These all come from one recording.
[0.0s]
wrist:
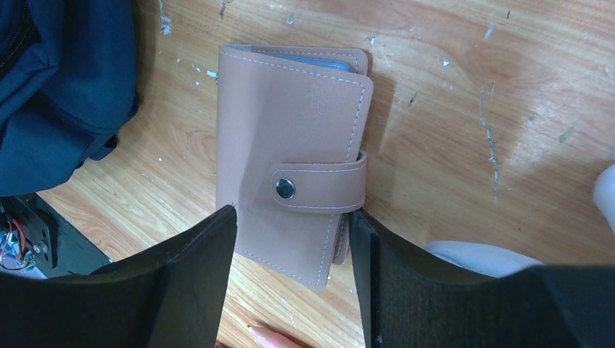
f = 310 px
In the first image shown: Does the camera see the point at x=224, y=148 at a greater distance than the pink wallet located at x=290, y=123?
yes
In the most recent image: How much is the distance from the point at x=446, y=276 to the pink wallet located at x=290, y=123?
3.3 inches
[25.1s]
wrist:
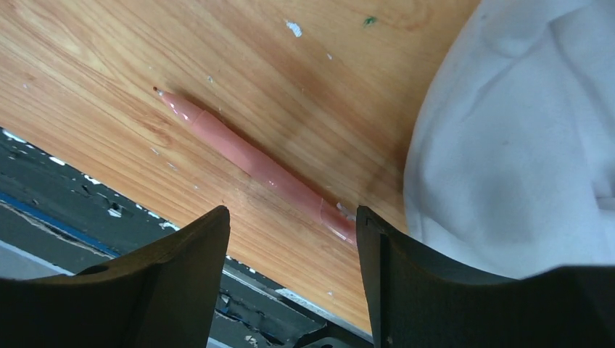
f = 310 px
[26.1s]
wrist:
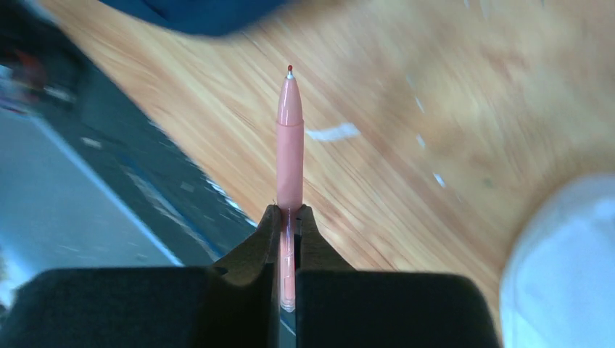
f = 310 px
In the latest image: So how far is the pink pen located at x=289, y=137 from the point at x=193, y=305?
3.5 inches
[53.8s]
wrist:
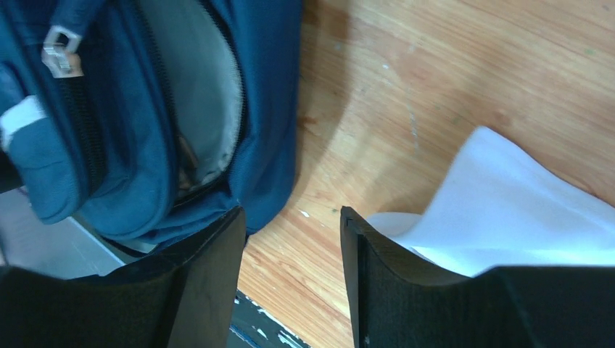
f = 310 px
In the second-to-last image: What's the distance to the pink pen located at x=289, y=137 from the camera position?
4.6 inches
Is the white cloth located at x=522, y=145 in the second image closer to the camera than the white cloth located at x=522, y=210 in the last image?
yes
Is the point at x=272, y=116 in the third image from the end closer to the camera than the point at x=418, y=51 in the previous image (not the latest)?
yes
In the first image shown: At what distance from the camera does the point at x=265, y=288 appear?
7.8 inches
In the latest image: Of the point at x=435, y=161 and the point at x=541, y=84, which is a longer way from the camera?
the point at x=435, y=161
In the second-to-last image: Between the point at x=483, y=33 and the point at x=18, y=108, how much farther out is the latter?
7.9 inches
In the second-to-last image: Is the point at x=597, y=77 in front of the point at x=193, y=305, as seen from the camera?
no
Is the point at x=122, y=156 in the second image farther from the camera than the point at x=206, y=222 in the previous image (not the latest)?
no
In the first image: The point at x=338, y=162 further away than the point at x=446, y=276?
yes
